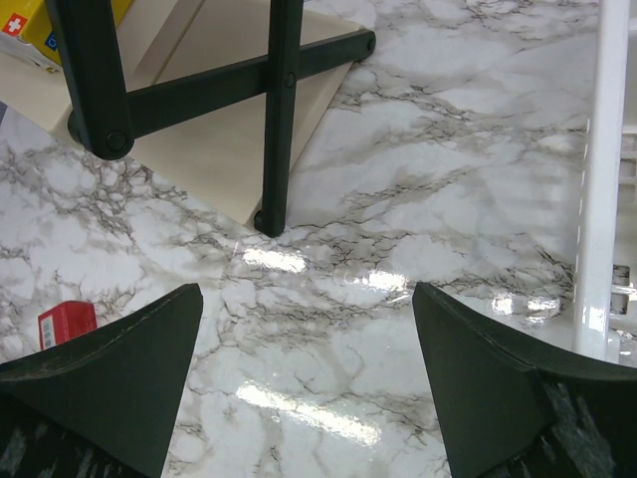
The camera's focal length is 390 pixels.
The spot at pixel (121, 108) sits 20.8 cm from the camera.
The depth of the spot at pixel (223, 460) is 38.4 cm.
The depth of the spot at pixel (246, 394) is 39.0 cm.
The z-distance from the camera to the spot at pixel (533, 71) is 35.9 cm.
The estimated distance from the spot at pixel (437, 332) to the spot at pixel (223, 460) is 35.2 cm.
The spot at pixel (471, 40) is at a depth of 38.7 cm.
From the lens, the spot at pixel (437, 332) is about 11.9 cm away.
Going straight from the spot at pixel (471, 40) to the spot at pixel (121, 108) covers 33.9 cm.
